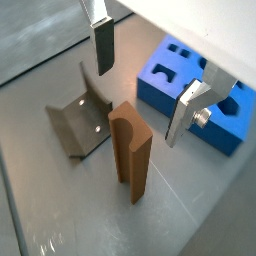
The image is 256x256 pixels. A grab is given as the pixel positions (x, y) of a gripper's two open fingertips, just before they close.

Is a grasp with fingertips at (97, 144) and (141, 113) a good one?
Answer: Yes

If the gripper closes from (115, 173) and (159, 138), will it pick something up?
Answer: Yes

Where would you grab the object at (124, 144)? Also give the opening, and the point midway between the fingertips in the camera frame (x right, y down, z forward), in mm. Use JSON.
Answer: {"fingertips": [[108, 124], [152, 166]], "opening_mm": 72, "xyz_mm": [5, 14, 198]}

